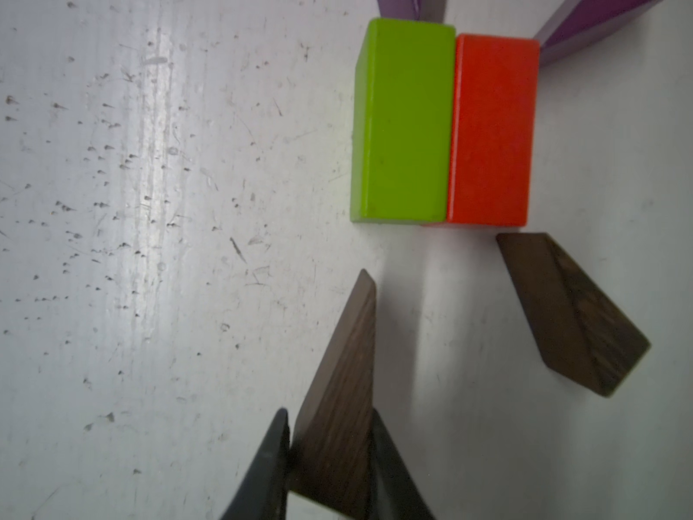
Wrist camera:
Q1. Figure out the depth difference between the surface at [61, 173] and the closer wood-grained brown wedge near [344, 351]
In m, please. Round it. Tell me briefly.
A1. The surface at [61, 173] sits 0.03 metres further back.

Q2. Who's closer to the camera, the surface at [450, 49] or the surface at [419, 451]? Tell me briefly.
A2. That would be the surface at [450, 49].

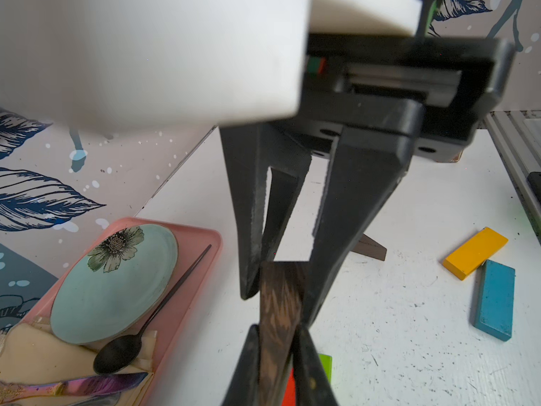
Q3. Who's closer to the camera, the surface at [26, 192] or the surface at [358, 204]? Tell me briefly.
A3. That would be the surface at [358, 204].

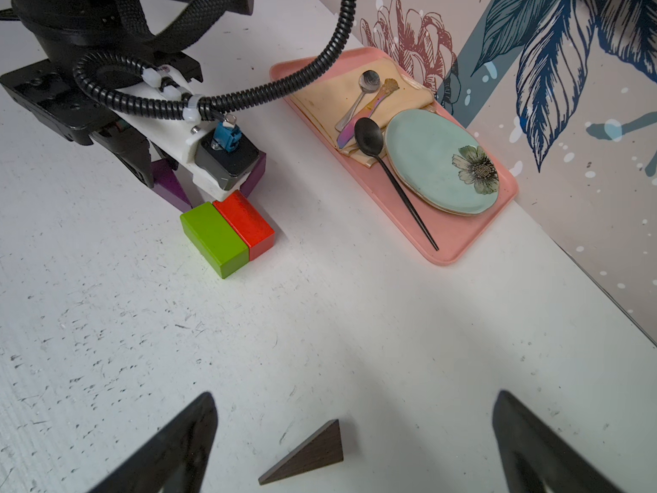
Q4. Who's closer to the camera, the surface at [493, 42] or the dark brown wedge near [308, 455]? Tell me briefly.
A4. That would be the dark brown wedge near [308, 455].

